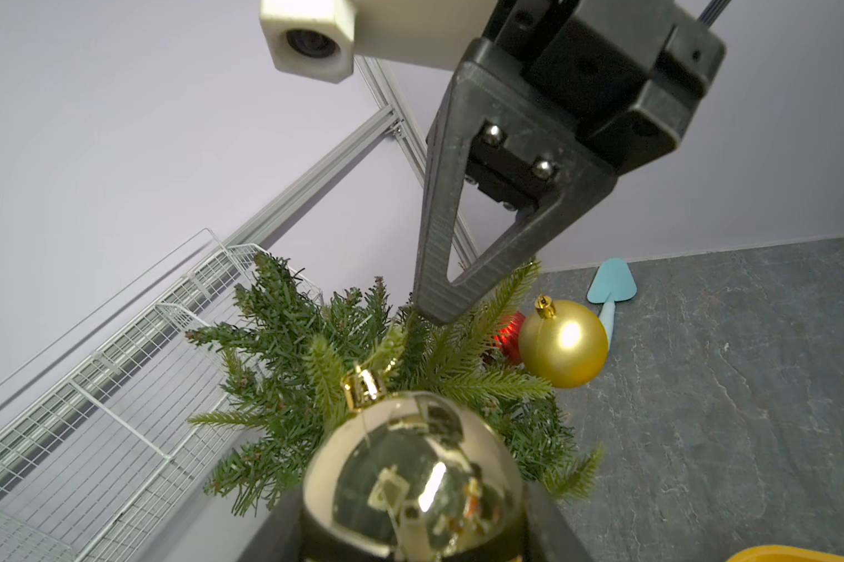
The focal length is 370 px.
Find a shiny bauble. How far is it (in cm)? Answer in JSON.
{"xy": [413, 521], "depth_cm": 6.7}
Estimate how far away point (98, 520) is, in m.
0.421
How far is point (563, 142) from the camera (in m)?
0.120
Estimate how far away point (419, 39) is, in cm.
14.0
